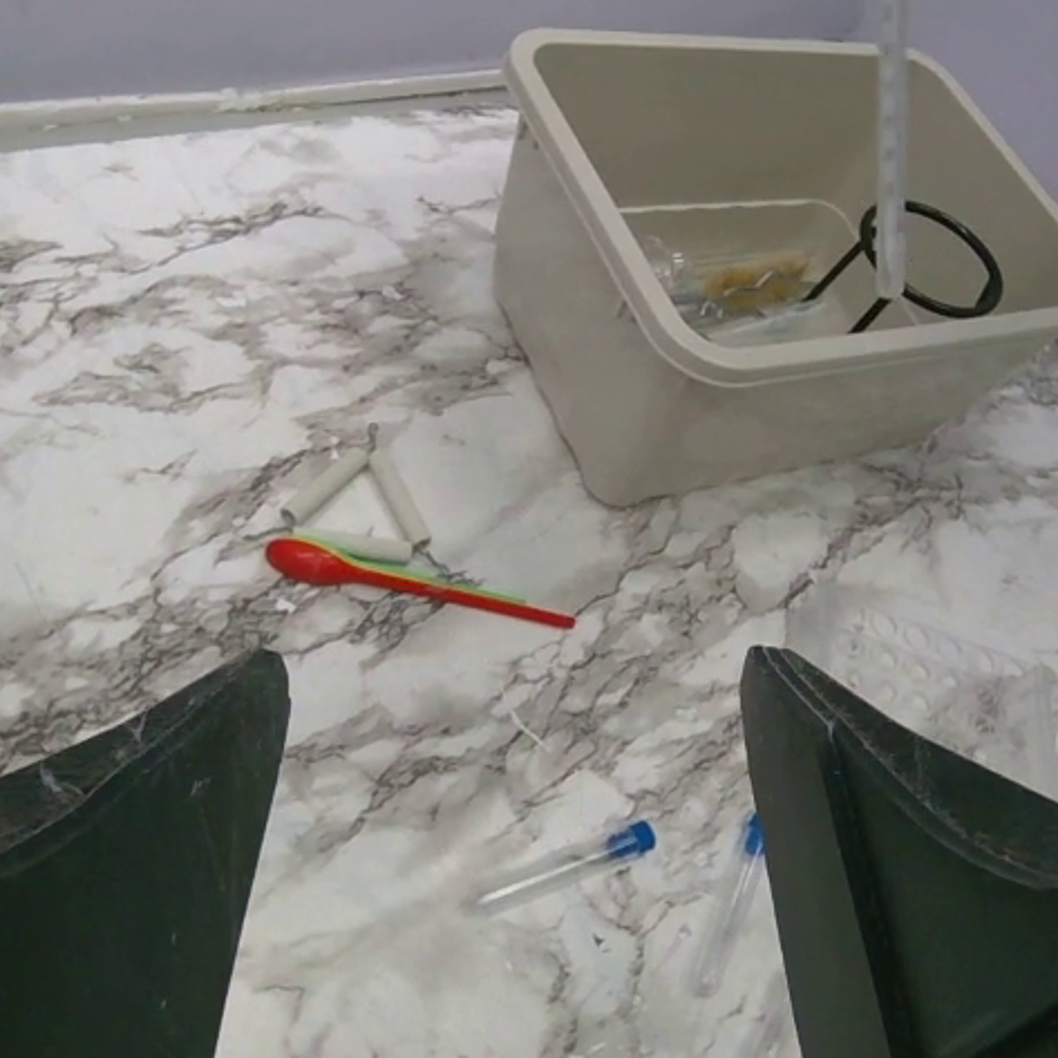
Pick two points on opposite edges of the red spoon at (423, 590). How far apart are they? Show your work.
True span ≈ 14.4 cm
Endpoints: (268, 552), (569, 627)
Apparent span = √((569 - 268)² + (627 - 552)²) = 310 px
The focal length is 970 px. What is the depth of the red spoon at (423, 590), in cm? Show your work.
Distance = focal length · true span / apparent span = 970 · 14.4 / 310 = 45.1 cm
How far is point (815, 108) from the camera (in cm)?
57.7
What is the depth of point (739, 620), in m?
0.501
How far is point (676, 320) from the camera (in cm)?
38.8
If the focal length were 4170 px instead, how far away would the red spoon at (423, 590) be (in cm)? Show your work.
Distance = focal length · true span / apparent span = 4170 · 14.4 / 310 = 193.7 cm
